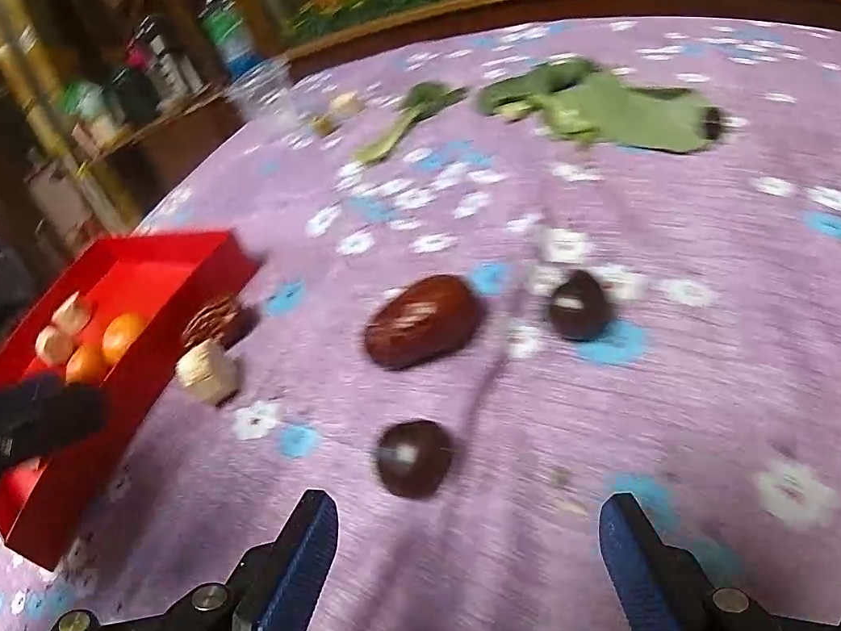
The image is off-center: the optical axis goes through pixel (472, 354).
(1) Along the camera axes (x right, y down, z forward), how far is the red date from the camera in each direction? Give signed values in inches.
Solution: [-0.7, -0.7, 7.6]
